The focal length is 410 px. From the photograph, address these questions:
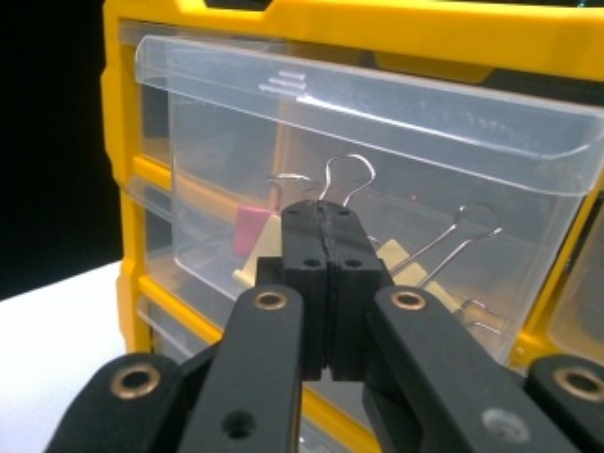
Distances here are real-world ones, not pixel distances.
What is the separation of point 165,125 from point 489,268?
0.20 m

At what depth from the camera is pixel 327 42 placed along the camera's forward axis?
0.519 ft

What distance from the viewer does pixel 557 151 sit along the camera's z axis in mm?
87

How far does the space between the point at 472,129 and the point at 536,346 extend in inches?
3.52

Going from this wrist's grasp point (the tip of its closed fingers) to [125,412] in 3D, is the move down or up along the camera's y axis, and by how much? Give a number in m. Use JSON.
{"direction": "down", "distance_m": 0.017}

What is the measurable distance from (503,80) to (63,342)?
1.410ft

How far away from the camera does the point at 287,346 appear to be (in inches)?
2.47

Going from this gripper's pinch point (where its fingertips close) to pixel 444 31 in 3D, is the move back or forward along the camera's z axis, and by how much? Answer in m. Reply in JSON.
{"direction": "forward", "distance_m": 0.021}

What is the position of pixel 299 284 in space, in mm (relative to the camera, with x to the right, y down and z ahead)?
(-1, 12, 85)

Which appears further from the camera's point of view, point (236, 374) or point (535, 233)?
point (535, 233)

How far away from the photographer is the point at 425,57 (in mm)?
140

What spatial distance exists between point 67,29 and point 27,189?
0.649ft

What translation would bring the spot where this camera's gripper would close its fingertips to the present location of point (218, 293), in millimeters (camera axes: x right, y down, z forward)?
(-56, 36, 143)

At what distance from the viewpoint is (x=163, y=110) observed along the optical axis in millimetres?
245

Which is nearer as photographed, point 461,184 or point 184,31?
point 461,184

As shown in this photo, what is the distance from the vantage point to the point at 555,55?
4.60 inches

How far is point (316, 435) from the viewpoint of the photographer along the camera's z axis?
0.22 m

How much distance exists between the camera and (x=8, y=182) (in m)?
0.47

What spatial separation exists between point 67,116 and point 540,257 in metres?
0.54

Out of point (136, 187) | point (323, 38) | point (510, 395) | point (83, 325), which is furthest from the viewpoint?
point (83, 325)

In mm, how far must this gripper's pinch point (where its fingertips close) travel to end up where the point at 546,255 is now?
70

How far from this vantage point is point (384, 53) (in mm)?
155

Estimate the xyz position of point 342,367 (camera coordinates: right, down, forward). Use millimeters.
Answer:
(9, 30, 88)

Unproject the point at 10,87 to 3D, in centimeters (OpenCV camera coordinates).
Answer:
(-32.8, -15.6, 44.2)

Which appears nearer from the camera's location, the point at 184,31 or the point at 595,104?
the point at 595,104

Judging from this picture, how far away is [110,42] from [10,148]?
0.32 meters

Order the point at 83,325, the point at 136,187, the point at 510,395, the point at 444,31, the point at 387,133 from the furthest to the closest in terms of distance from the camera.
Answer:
the point at 83,325, the point at 136,187, the point at 444,31, the point at 387,133, the point at 510,395
